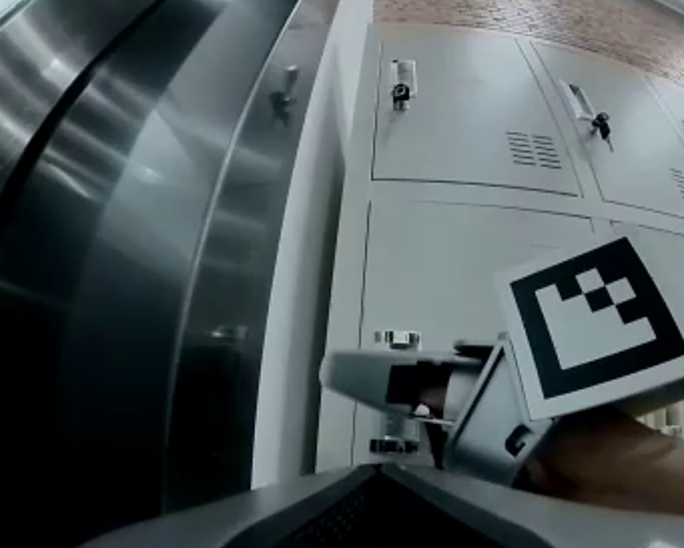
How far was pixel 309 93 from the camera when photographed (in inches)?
9.99

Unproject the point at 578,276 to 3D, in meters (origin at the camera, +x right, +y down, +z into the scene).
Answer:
(0.089, -0.002, 0.096)

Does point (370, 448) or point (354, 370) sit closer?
point (354, 370)

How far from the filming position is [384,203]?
0.328 m

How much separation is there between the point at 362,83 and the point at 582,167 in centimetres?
33.3

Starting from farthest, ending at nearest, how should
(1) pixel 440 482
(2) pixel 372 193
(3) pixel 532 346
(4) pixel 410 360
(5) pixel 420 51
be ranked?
(5) pixel 420 51 > (2) pixel 372 193 > (4) pixel 410 360 > (3) pixel 532 346 > (1) pixel 440 482

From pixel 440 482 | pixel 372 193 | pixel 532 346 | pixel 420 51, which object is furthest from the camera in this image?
pixel 420 51

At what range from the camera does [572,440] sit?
80mm

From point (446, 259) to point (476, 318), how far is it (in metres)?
0.066

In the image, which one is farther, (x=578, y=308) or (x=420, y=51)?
(x=420, y=51)

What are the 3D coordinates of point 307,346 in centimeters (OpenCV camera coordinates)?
(-3.1, 6.4, 26.5)

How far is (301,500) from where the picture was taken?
0.223 ft

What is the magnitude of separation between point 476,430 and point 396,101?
419mm

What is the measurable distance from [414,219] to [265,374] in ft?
0.716

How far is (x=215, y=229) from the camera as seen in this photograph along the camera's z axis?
127 millimetres

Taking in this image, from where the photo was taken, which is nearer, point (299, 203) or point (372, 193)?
point (299, 203)

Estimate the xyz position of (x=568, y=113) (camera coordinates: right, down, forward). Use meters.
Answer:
(0.334, -0.260, 0.374)

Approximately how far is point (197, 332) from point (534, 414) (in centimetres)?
12.7

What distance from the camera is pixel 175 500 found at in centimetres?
8.4

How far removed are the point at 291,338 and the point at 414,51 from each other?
52.4cm

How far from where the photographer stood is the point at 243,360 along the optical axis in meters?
0.145

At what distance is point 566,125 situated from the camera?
36.2 centimetres

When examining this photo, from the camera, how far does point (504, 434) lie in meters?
0.089
